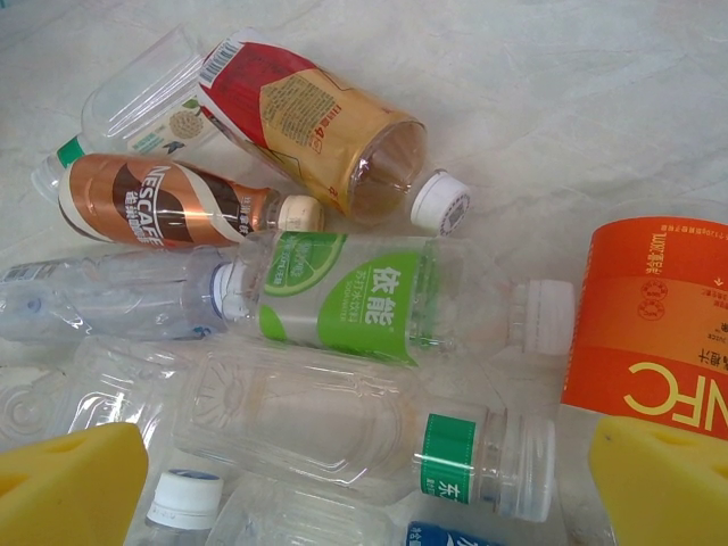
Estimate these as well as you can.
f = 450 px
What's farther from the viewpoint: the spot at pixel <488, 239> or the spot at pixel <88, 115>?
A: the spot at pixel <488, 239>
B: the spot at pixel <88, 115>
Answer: B
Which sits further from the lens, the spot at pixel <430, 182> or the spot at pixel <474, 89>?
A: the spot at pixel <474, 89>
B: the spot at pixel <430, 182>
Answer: A
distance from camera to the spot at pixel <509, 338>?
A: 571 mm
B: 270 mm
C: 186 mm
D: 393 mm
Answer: C
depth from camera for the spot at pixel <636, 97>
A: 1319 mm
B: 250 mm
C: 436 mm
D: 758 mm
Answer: B
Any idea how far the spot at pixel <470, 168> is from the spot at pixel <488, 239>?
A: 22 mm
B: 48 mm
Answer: B
